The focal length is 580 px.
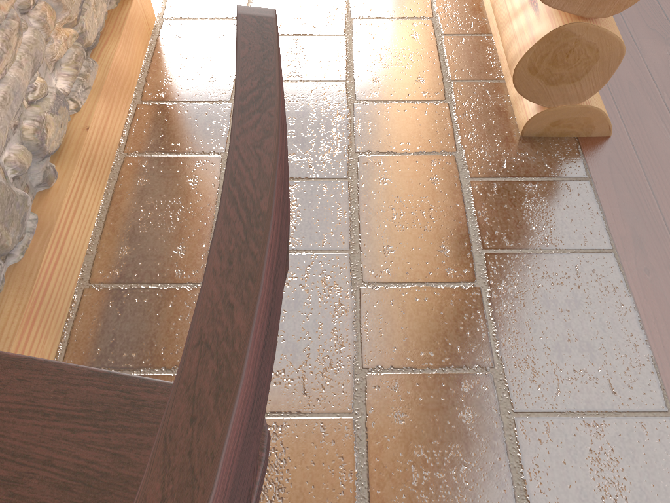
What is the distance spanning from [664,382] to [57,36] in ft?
6.55

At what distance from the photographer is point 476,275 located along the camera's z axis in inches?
68.9

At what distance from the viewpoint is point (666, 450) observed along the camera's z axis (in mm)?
1448

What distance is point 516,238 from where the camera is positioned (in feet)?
6.00

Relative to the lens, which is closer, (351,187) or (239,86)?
(239,86)

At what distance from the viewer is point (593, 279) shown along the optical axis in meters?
1.74

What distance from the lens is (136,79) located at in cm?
226

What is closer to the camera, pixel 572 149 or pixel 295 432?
pixel 295 432

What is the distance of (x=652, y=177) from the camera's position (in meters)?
1.98

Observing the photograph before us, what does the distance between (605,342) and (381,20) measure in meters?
1.63

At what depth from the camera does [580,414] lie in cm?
150

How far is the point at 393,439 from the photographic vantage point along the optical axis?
4.80ft

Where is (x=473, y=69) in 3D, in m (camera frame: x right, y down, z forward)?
(0.55, -0.73, 2.32)

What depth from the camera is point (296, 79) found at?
228 cm

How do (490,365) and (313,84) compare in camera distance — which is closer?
(490,365)

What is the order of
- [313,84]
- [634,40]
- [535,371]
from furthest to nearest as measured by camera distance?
[634,40] > [313,84] > [535,371]

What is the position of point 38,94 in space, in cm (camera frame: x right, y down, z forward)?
(-84, -44, 164)

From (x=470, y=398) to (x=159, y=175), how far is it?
4.08 feet

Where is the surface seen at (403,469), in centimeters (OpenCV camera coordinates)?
(17, 53, 142)

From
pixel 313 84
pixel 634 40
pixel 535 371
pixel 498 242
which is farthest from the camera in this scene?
pixel 634 40

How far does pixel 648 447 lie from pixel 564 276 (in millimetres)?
518

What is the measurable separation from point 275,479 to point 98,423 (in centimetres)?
88

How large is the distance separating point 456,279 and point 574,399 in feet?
1.50
